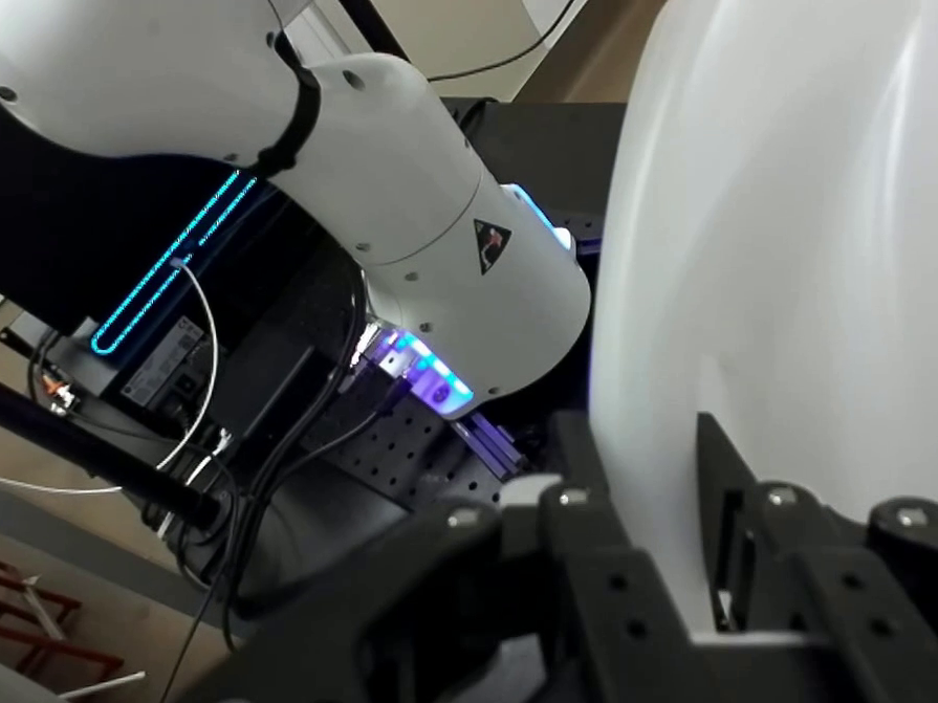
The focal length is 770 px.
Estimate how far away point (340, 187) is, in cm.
45.6
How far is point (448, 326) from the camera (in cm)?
52.9
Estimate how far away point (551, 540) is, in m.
0.114
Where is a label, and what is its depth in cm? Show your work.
Pixel: (152, 375)
Opposite edges: (131, 400), (193, 324)
Apparent size = √((193 - 131)² + (400 - 324)²) = 98 px
Real size ≈ 10.0 cm
Depth = focal length × real size / apparent size = 770 × 10.0 / 98 = 78.6 cm
